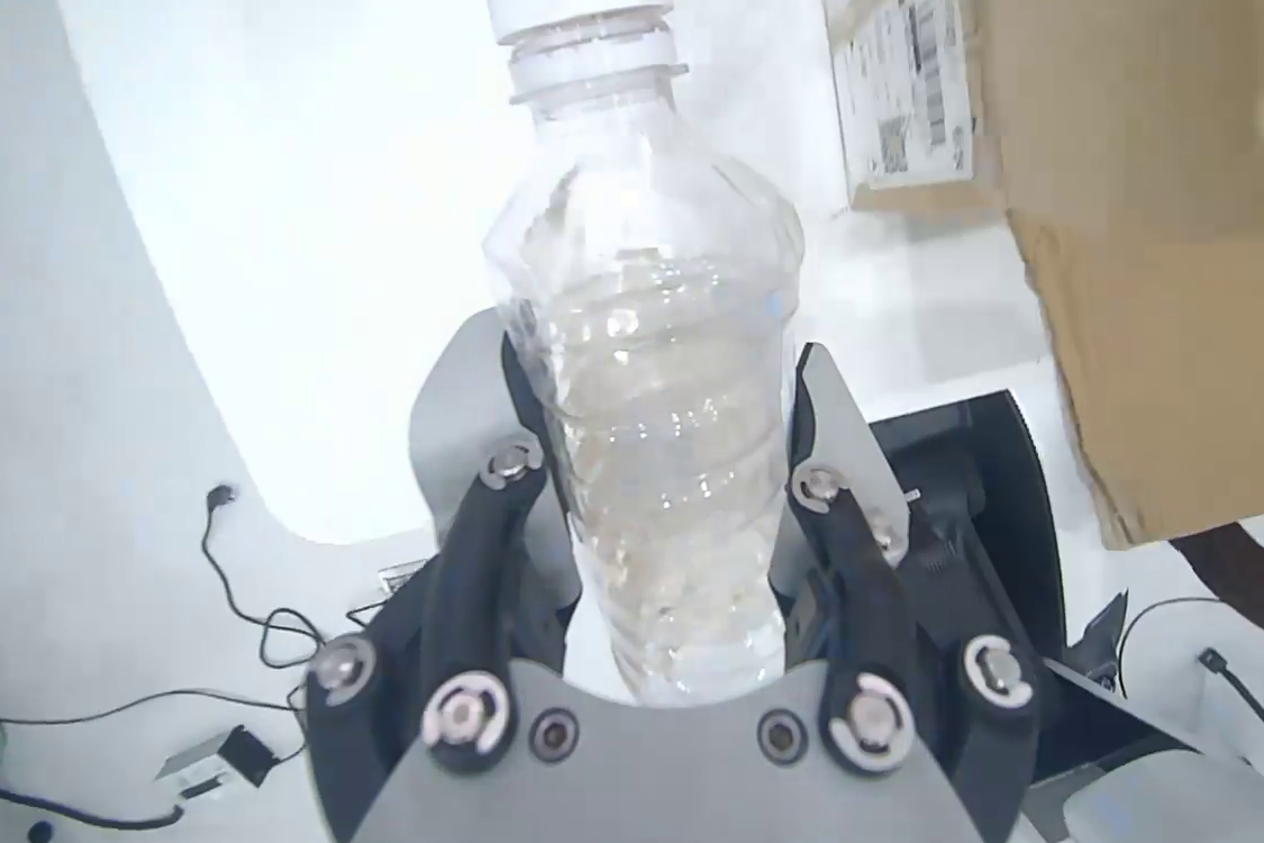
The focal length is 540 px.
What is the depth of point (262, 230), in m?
0.321
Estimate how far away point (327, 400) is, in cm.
35.4
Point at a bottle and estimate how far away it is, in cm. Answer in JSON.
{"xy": [645, 263], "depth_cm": 8.8}
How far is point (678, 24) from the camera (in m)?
0.307
